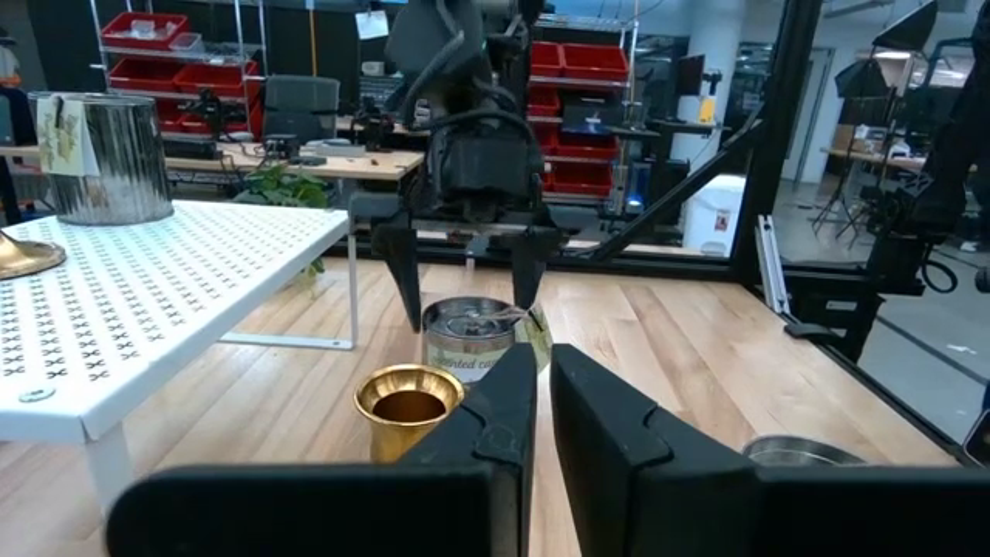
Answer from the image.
Is the gold holder near (28, 256) within a radius of 500 mm around the gripper fingertips? (Y/N)
Answer:
Y
